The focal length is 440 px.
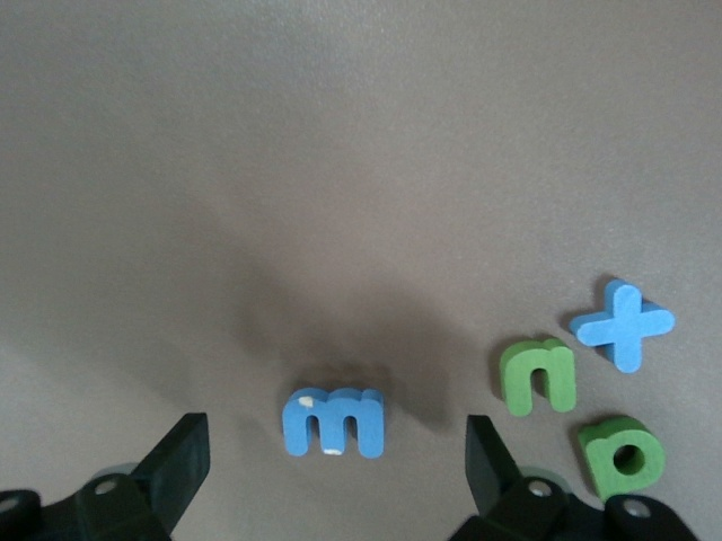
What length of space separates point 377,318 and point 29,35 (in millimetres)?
147

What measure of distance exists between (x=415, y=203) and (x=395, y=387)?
0.216 ft

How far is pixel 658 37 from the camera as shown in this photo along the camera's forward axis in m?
0.13

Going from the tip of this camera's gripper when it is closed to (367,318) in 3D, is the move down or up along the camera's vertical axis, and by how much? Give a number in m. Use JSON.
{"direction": "up", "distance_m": 0.047}

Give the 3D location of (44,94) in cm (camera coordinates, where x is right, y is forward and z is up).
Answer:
(-10.7, 14.5, 6.1)

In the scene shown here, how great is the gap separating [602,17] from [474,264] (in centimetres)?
8.2

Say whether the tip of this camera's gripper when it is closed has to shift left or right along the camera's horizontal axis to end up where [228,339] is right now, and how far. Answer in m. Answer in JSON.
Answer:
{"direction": "left", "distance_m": 0.039}

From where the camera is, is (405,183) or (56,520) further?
(405,183)

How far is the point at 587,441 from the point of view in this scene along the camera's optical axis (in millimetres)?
150

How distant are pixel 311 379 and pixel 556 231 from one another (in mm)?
99

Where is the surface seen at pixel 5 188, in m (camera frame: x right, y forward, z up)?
(-0.127, 0.154, 0.031)

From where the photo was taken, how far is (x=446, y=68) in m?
0.13

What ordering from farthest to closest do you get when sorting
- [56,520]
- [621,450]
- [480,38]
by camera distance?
1. [621,450]
2. [480,38]
3. [56,520]

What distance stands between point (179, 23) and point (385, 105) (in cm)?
7.0

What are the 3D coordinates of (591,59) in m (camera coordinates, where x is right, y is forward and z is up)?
(0.068, 0.130, 0.065)

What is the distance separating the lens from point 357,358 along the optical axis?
0.16m

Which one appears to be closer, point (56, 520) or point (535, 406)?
point (56, 520)

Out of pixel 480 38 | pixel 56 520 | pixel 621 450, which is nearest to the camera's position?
pixel 56 520

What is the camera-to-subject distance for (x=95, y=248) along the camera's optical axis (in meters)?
0.16

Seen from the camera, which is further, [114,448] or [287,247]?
[114,448]

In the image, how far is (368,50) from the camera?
0.441 ft

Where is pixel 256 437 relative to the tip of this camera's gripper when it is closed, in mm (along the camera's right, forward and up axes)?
(-31, 2, 0)

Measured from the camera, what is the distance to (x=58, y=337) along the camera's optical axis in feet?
0.54

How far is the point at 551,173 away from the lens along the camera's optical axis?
5.42 inches

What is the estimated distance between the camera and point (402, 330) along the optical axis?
15.3 cm

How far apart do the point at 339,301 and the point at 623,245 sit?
0.10 m

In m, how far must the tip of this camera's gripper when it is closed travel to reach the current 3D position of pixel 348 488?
0.02
